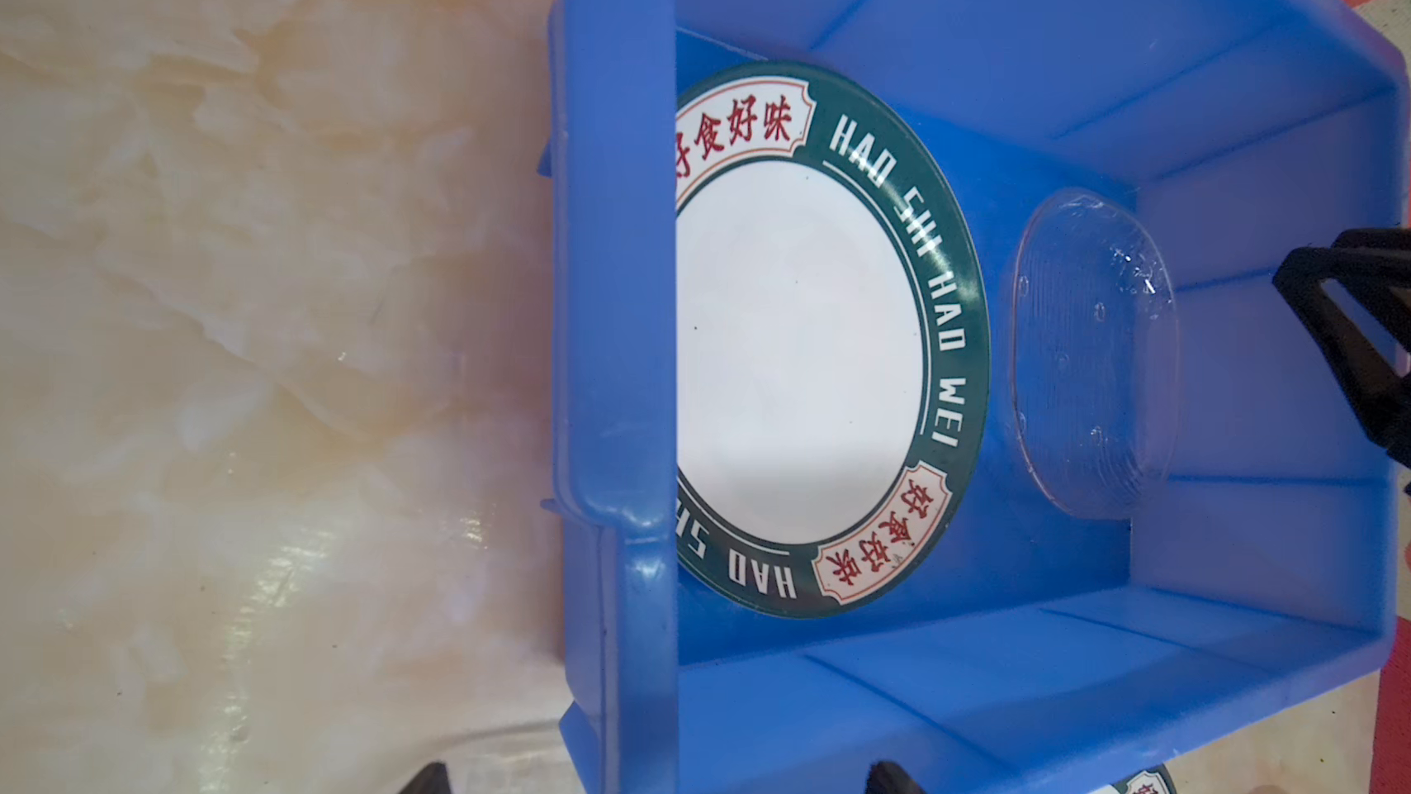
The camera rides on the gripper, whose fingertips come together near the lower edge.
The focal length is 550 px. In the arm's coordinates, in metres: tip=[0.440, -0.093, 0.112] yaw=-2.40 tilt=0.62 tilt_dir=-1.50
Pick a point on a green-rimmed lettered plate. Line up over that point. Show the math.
Green-rimmed lettered plate: pixel (798, 356)
Where the gripper would land: (648, 780)
Error right in the picture ≈ 0.096 m
Error up in the picture ≈ 0.091 m
Picture right, in the arm's axes = (cos(yaw), sin(yaw)) = (cos(-2.40), sin(-2.40)) = (-0.737, -0.675)
Picture up, in the arm's axes = (-sin(yaw), cos(yaw)) = (0.675, -0.737)
Move = error right · picture right + error up · picture up = 0.096 · (-0.737, -0.675) + 0.091 · (0.675, -0.737) = (-0.009, -0.132) m
Target = tip + move = (0.440, -0.093) + (-0.009, -0.132) = (0.431, -0.225) m
Distance to move = √((-0.009)² + (-0.132)²) = 0.132 m
Already lined up (within 0.02 m)? 0.132 ≥ 0.02, so no
